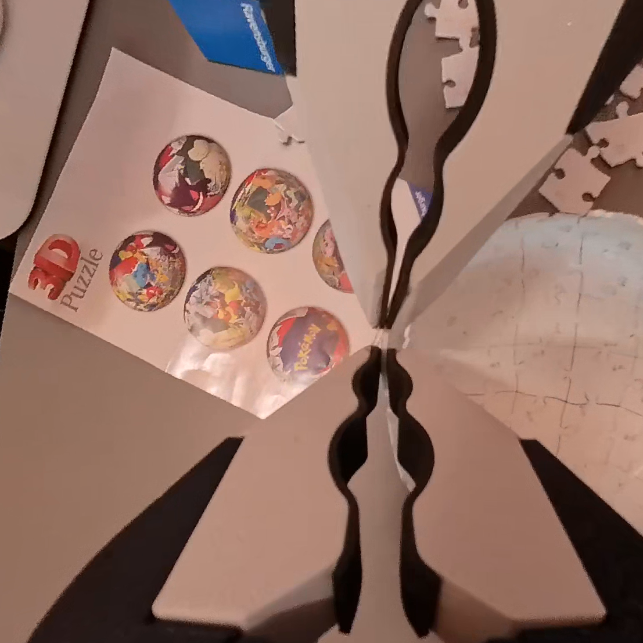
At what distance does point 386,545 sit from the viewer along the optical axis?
230 mm

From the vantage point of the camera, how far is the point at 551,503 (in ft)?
0.238

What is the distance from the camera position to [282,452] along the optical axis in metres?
0.091

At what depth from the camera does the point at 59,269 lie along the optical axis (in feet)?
0.974

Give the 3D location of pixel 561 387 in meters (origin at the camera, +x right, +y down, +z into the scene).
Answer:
(0.123, 0.036, 0.218)

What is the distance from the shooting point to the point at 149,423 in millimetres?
270

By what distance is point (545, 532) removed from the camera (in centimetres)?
6.7

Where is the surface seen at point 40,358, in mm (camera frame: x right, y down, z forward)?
(-155, 29, 290)

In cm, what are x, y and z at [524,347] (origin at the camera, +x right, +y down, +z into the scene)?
(10.3, 1.6, 22.1)

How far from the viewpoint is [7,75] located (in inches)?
12.55

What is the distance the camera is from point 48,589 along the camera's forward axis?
0.265 m

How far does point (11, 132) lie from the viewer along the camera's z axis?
1.026ft
